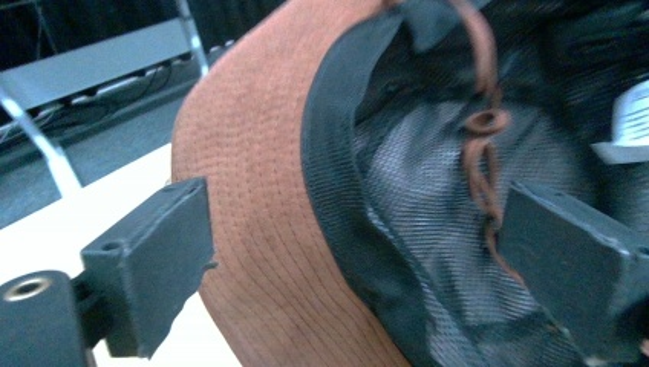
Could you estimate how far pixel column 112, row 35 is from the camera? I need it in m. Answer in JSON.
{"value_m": 1.66}
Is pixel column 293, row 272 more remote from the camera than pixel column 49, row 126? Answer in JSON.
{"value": false}
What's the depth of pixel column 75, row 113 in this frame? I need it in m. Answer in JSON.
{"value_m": 1.68}
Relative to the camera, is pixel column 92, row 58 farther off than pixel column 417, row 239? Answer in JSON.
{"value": true}
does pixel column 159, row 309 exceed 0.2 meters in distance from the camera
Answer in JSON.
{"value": false}
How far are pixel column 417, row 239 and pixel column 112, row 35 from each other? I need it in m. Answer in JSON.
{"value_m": 2.01}
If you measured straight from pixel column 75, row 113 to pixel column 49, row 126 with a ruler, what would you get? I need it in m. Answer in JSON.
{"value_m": 0.13}
